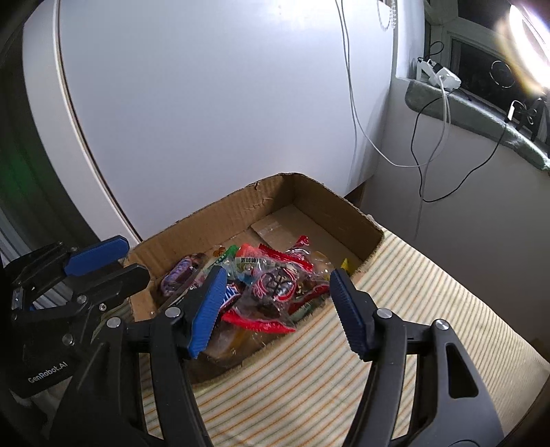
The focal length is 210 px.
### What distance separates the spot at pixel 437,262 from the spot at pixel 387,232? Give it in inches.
17.5in

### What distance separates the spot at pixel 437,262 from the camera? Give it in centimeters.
52.7cm

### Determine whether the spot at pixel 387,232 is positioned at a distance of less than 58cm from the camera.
yes

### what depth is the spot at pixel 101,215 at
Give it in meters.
0.169m

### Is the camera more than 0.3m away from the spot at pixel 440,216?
yes

